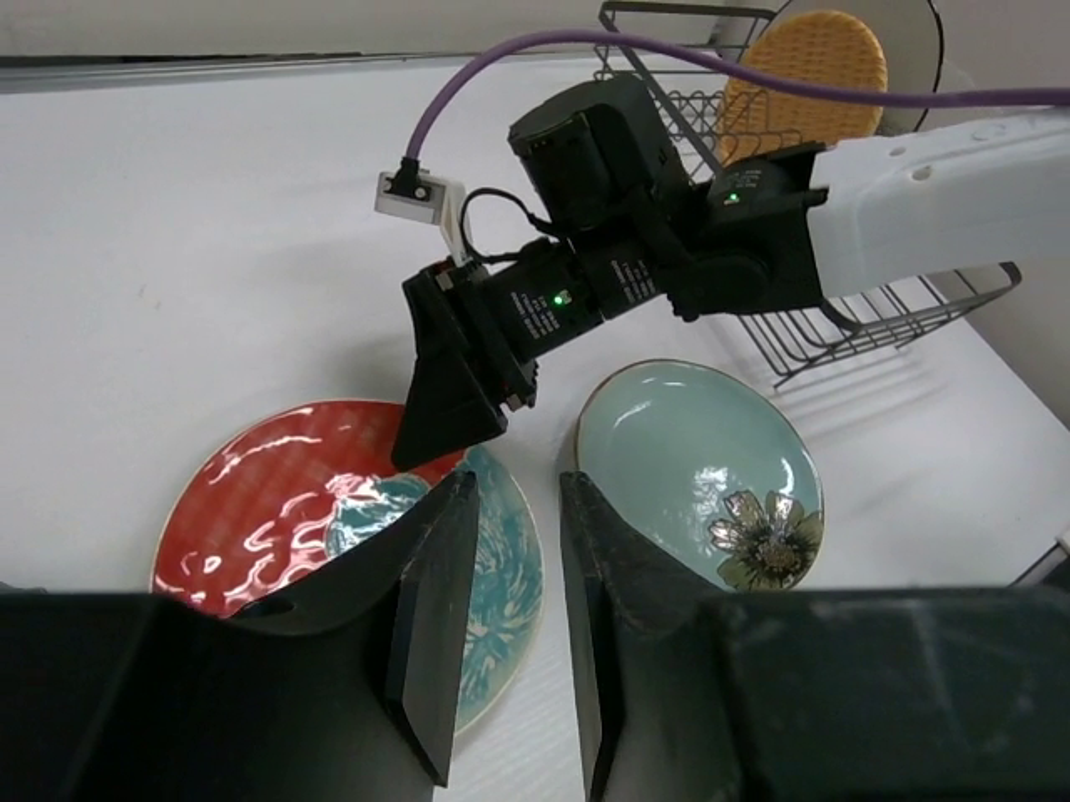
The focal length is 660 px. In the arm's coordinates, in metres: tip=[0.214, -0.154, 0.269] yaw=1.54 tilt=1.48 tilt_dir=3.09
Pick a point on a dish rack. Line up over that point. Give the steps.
Dish rack: at (856, 324)
Going straight down, the gripper lands at: (402, 693)
Error right in the image ≈ 0.292 m
Error up in the image ≈ 0.247 m
Image right, in the arm's axes = (cos(yaw), sin(yaw)) = (cos(1.54), sin(1.54)) = (0.031, 1.000)
Image up, in the arm's axes = (-sin(yaw), cos(yaw)) = (-1.000, 0.031)
Move = error right × image right + error up × image up = 0.292 × (0.031, 1.000) + 0.247 × (-1.000, 0.031) = (-0.238, 0.300) m
Goal = tip + move = (0.214, -0.154) + (-0.238, 0.300) = (-0.024, 0.146) m
Length of the move = √((-0.238)² + 0.300²) = 0.383 m
Lined up before the move (within 0.02 m)? 0.383 ≥ 0.02, so no
